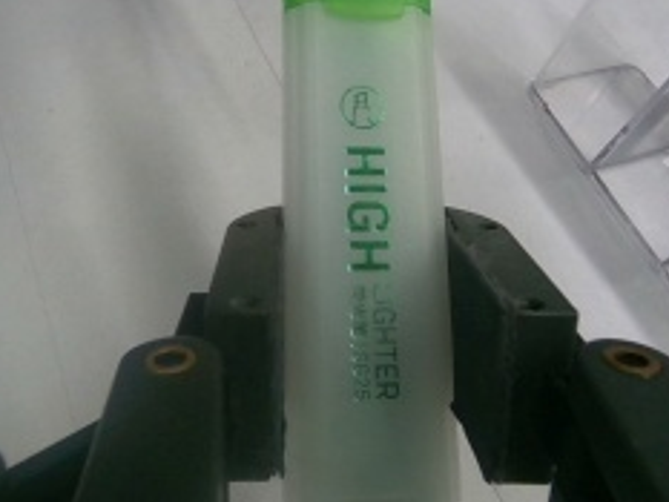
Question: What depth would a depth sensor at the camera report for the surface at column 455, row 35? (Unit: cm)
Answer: around 25.0 cm

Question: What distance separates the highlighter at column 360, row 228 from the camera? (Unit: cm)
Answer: around 7.9 cm

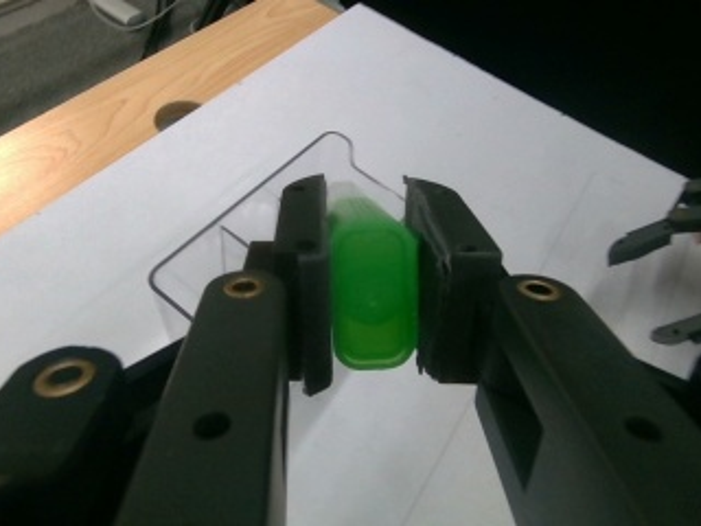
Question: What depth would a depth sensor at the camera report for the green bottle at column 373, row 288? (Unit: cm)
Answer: around 9.8 cm

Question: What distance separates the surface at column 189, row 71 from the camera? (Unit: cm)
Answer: around 44.3 cm

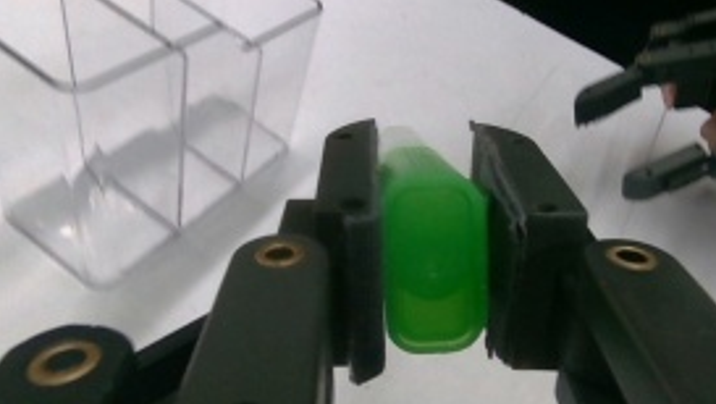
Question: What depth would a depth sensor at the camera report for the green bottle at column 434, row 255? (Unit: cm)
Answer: around 9.6 cm

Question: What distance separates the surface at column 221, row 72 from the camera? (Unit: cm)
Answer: around 21.4 cm

